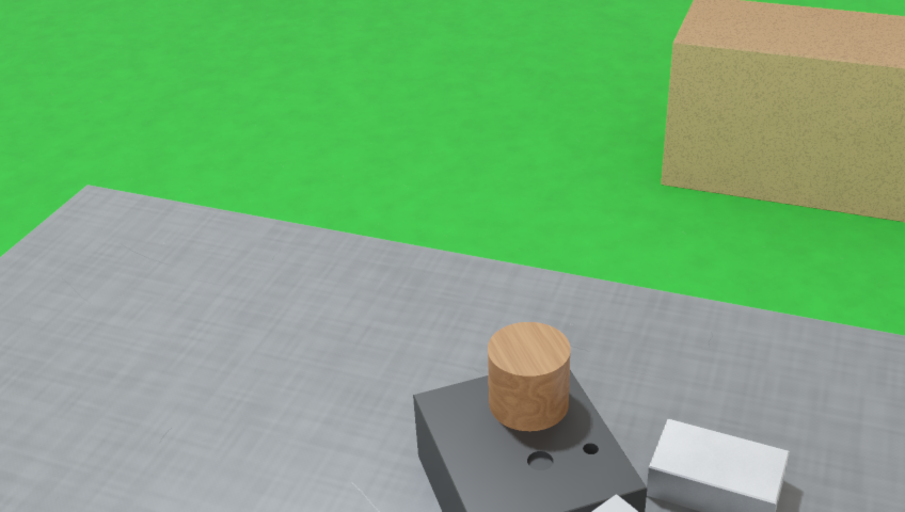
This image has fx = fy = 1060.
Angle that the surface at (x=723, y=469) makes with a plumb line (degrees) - 90 degrees
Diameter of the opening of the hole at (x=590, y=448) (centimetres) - 0.8 centimetres
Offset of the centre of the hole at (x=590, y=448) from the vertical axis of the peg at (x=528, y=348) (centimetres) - 4.7 centimetres
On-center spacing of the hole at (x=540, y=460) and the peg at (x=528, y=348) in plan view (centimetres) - 4.4 centimetres
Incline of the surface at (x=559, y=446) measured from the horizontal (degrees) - 0 degrees
